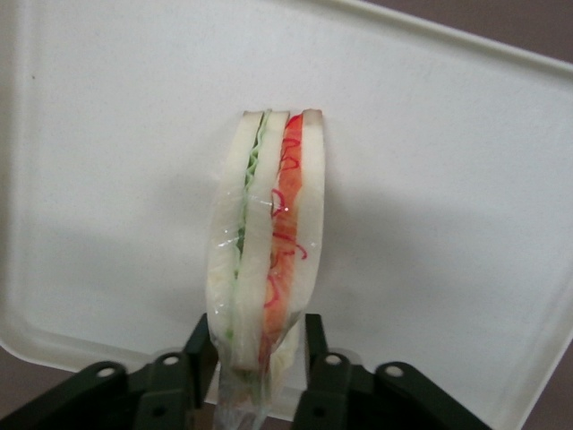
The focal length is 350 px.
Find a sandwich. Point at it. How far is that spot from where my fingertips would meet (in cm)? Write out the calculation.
Where the fingertips would meet: pixel (263, 331), depth ≈ 16.3 cm
Sandwich: pixel (267, 252), depth ≈ 13.5 cm
Forward = object depth - fingertip depth = 13.5 - 16.3 = -2.8 cm
Right of the fingertips ≈ 0.4 cm
Down from the fingertips ≈ -4.0 cm
Distance = sqrt(forward^2 + right^2 + down^2) = sqrt((-2.8)^2 + 0.4^2 + (-4.0)^2) = 4.9 cm
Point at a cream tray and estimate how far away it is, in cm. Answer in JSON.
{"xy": [448, 179], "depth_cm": 20.9}
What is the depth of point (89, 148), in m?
0.209
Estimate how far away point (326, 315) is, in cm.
23.6
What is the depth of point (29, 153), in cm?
21.0
